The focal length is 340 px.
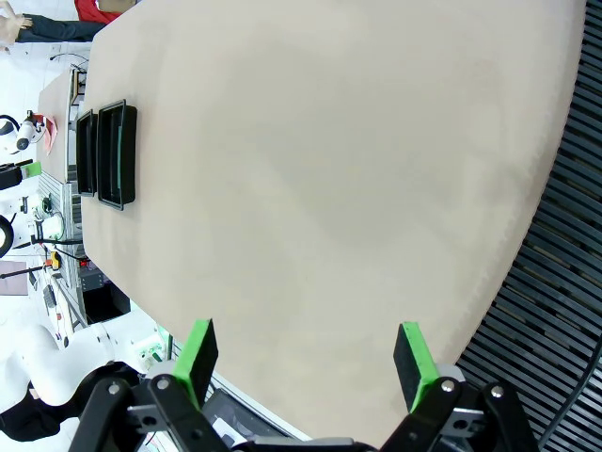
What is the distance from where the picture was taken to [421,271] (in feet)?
0.842

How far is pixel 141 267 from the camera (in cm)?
56.3

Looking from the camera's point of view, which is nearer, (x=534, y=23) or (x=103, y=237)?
(x=534, y=23)

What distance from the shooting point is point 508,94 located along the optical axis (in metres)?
0.192

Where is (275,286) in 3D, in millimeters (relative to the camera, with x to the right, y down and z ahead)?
(-28, 56, 358)

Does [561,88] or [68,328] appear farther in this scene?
[68,328]

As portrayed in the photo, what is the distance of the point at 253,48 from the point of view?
1.071 ft

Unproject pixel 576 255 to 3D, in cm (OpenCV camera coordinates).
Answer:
(17.7, 1.4, 16.5)

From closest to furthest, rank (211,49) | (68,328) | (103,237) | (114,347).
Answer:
(211,49) → (103,237) → (114,347) → (68,328)

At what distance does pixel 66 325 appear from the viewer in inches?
65.88

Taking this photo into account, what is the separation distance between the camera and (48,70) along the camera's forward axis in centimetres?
225.2

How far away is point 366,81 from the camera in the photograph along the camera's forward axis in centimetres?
25.8

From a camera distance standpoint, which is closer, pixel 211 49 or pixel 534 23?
pixel 534 23

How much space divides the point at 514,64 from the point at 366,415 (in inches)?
13.47

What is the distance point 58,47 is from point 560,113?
367.3 centimetres

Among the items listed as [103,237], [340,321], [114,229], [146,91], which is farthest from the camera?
[103,237]

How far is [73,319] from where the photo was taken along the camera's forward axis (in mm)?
1818

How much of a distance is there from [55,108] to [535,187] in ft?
7.064

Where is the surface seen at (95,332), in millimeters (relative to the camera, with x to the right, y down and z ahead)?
(-528, 253, 726)

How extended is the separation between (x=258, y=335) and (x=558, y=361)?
31.8 centimetres

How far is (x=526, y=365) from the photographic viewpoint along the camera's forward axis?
0.191m

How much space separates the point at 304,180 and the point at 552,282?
22.8cm

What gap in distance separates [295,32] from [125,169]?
37.8cm
